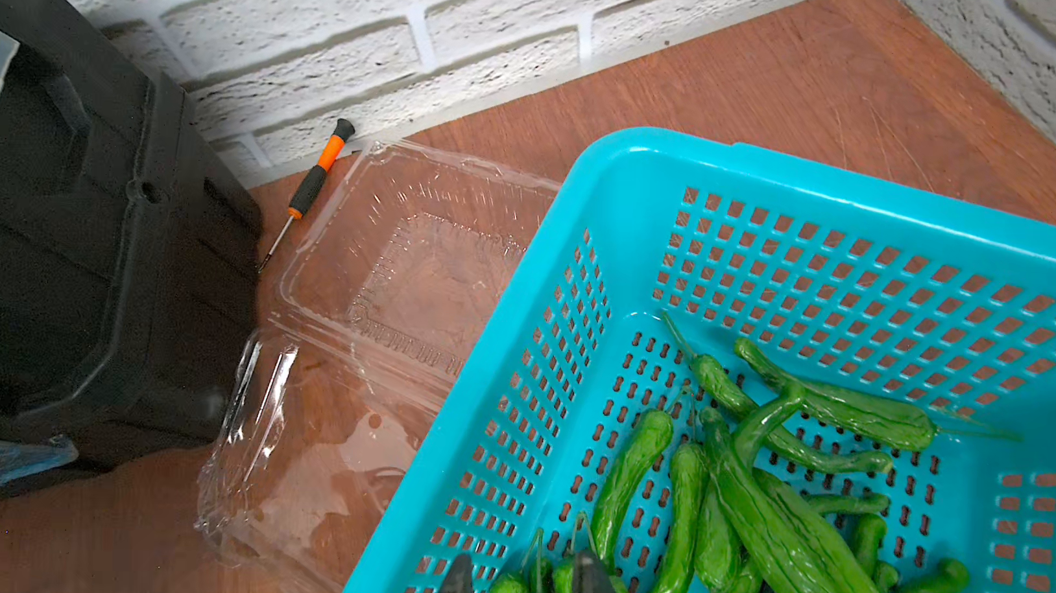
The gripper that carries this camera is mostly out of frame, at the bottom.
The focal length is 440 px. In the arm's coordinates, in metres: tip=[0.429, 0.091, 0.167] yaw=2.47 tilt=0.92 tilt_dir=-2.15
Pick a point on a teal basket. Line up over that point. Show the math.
Teal basket: pixel (802, 172)
Going straight down, the gripper lands at: (570, 570)
Error right in the picture ≈ 0.105 m
Error up in the picture ≈ 0.138 m
Picture right, in the arm's axes = (cos(yaw), sin(yaw)) = (cos(2.47), sin(2.47)) = (-0.783, 0.622)
Picture up, in the arm's axes = (-sin(yaw), cos(yaw)) = (-0.622, -0.783)
Move = error right × picture right + error up × picture up = 0.105 × (-0.783, 0.622) + 0.138 × (-0.622, -0.783) = (-0.168, -0.043) m
Target = tip + move = (0.429, 0.091) + (-0.168, -0.043) = (0.261, 0.048) m
Distance to move = √((-0.168)² + (-0.043)²) = 0.173 m
Already lined up (within 0.02 m)? 0.173 ≥ 0.02, so no
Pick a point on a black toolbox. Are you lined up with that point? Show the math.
Black toolbox: pixel (74, 253)
Going straight down, the gripper lands at: (570, 570)
Error right in the picture ≈ -0.208 m
Error up in the picture ≈ 0.116 m
Picture right, in the arm's axes = (cos(yaw), sin(yaw)) = (cos(2.47), sin(2.47)) = (-0.783, 0.622)
Picture up, in the arm's axes = (-sin(yaw), cos(yaw)) = (-0.622, -0.783)
Move = error right × picture right + error up × picture up = -0.208 × (-0.783, 0.622) + 0.116 × (-0.622, -0.783) = (0.091, -0.220) m
Target = tip + move = (0.429, 0.091) + (0.091, -0.220) = (0.520, -0.129) m
Distance to move = √(0.091² + (-0.220)²) = 0.238 m
Lined up (within 0.02 m)? 0.238 ≥ 0.02, so no
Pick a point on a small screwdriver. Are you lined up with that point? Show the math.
Small screwdriver: pixel (311, 183)
Going straight down, the gripper lands at: (570, 570)
Error right in the picture ≈ -0.202 m
Error up in the picture ≈ 0.260 m
Picture right, in the arm's axes = (cos(yaw), sin(yaw)) = (cos(2.47), sin(2.47)) = (-0.783, 0.622)
Picture up, in the arm's axes = (-sin(yaw), cos(yaw)) = (-0.622, -0.783)
Move = error right × picture right + error up × picture up = -0.202 × (-0.783, 0.622) + 0.260 × (-0.622, -0.783) = (-0.004, -0.329) m
Target = tip + move = (0.429, 0.091) + (-0.004, -0.329) = (0.425, -0.238) m
Distance to move = √((-0.004)² + (-0.329)²) = 0.329 m
Lined up (within 0.02 m)? 0.329 ≥ 0.02, so no
